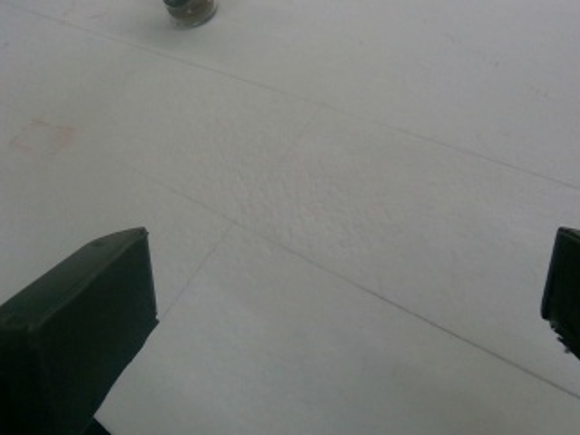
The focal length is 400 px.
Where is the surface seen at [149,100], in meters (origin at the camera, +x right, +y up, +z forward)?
(-0.097, 0.082, 0.279)

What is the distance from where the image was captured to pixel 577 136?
0.20 m

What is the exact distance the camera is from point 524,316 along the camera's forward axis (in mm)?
161

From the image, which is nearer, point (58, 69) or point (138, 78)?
point (138, 78)

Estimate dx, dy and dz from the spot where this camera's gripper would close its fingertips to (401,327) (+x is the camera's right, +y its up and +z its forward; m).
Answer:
(0.034, -0.041, 0.057)

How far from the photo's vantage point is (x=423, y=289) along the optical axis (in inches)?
6.89

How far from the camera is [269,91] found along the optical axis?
0.26m

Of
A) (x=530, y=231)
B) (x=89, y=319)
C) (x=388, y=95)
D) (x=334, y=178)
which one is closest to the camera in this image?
(x=89, y=319)

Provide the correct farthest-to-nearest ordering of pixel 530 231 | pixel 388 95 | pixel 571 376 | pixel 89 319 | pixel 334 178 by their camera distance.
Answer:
pixel 388 95 > pixel 334 178 > pixel 530 231 > pixel 571 376 > pixel 89 319

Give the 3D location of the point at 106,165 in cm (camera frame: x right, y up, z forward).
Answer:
(-11.6, 3.3, 25.6)

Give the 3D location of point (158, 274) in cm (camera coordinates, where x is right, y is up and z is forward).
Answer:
(-6.7, -2.9, 20.7)

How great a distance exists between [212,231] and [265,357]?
0.07 m

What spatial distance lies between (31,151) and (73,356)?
10.47 inches

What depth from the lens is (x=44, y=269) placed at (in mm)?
224

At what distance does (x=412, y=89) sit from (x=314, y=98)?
0.198 ft

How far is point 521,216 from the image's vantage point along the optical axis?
7.18 inches

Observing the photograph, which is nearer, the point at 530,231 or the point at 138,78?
the point at 530,231

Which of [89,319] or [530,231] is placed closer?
[89,319]

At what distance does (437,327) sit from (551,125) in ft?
0.43

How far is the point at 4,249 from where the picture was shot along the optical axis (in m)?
0.24

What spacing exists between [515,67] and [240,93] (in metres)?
0.17

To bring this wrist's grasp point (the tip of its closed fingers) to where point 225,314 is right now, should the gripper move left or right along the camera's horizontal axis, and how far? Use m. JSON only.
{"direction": "left", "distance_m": 0.045}

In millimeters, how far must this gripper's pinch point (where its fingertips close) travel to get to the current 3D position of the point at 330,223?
90

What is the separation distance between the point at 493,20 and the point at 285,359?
0.25 metres

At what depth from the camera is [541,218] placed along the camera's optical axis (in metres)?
0.18

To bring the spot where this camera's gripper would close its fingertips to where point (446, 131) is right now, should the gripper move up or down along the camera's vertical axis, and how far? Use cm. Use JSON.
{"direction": "up", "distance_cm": 5.5}

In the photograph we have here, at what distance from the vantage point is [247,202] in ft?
0.72
